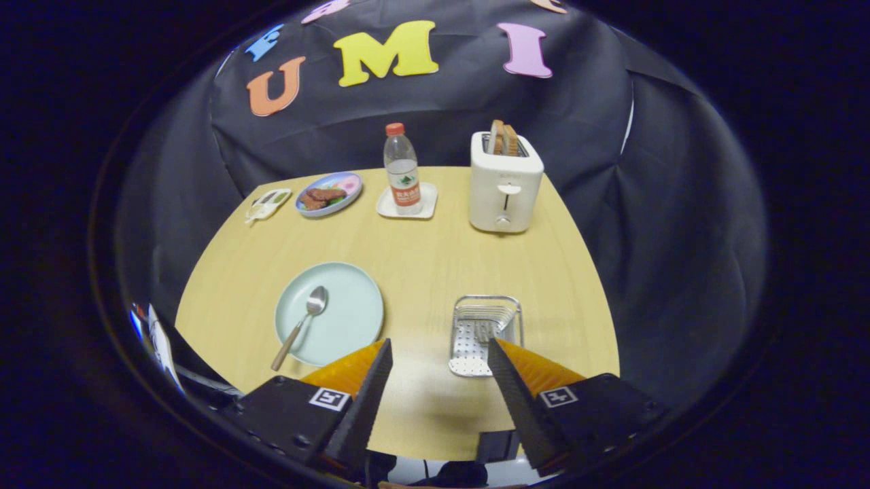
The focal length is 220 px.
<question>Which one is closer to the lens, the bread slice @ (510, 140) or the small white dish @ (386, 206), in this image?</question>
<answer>bread slice</answer>
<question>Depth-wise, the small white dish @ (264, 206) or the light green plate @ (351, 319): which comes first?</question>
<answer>light green plate</answer>
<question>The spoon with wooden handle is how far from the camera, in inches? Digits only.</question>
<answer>12.8</answer>
